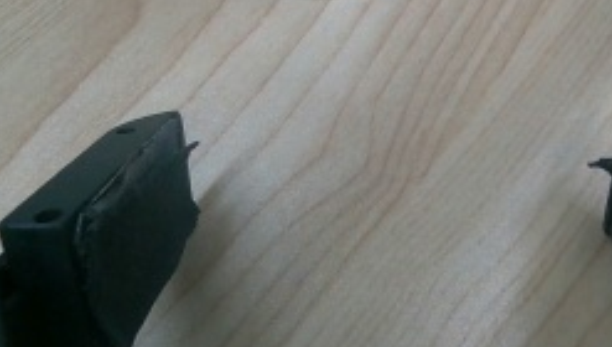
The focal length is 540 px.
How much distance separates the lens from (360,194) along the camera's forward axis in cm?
10.4

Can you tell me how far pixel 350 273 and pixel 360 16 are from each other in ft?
0.19

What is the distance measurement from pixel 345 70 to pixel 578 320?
0.218ft

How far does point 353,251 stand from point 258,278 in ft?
0.06

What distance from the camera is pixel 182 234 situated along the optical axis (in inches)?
3.91

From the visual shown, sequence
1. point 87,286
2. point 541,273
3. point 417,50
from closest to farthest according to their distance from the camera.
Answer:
point 87,286
point 541,273
point 417,50

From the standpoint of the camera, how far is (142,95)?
0.12 metres

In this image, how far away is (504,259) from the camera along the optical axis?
0.316 ft

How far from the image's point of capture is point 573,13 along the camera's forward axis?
11.5 centimetres

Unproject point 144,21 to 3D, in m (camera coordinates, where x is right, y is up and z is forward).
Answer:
(-0.036, 0.034, 0.124)

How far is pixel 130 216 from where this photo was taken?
0.245 feet

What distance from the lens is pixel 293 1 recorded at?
123 mm

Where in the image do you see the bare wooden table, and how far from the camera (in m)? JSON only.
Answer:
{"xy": [392, 105], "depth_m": 0.110}

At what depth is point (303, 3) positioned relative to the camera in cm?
12.2

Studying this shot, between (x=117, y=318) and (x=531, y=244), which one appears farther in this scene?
(x=531, y=244)

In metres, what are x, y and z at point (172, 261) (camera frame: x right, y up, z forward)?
(-0.023, -0.015, 0.096)

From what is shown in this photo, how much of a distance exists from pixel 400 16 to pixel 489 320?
68 mm

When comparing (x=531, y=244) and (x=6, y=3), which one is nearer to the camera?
(x=531, y=244)
